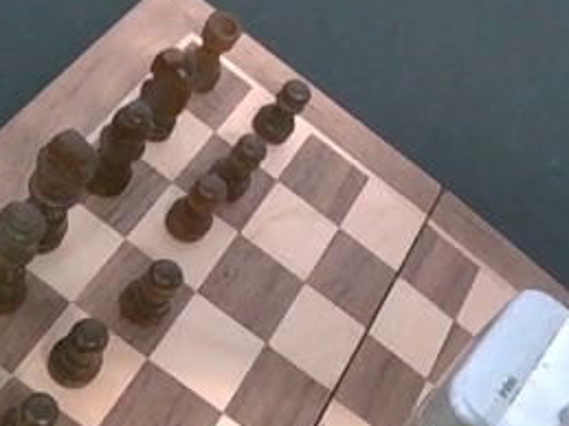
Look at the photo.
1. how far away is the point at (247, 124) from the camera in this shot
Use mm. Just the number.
336
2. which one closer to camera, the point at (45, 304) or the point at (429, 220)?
point at (45, 304)
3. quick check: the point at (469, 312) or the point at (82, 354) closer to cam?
point at (82, 354)
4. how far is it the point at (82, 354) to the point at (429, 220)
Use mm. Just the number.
167
